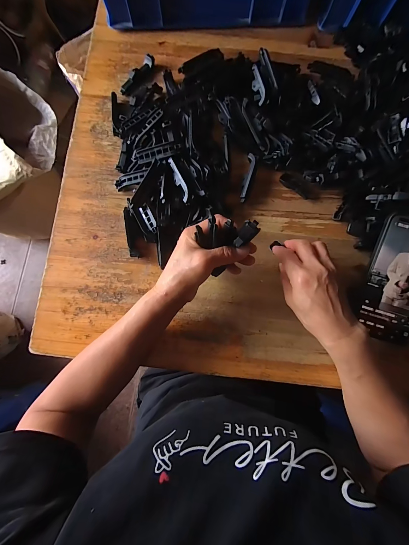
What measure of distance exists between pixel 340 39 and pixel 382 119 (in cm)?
15.8

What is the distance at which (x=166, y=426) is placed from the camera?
231mm

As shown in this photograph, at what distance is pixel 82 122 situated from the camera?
0.374 meters

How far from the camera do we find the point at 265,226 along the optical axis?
35.9 centimetres

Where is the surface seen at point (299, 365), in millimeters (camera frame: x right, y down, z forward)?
(129, 128, 333)

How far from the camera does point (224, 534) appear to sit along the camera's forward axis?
0.153 meters

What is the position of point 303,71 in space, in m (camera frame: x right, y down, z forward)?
(0.156, -0.318, 0.380)

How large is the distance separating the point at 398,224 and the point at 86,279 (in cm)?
42.5

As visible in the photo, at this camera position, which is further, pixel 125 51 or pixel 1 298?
pixel 1 298

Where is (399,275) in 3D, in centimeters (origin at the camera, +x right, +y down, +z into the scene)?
(25.2, 0.3, 31.5)

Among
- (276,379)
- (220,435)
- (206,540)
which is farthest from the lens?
(276,379)

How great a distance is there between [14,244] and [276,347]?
1293 mm

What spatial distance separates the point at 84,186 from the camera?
362 mm

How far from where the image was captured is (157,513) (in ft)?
0.537

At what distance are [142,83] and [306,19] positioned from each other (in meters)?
0.287

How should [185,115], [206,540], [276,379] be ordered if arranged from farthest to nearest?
1. [185,115]
2. [276,379]
3. [206,540]

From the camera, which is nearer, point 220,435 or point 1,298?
point 220,435

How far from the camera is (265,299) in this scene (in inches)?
13.56

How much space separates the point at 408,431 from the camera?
26.4 centimetres

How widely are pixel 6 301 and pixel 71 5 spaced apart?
124.8 cm

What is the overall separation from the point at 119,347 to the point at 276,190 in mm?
307

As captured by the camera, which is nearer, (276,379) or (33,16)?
(276,379)

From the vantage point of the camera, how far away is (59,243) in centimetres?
35.3
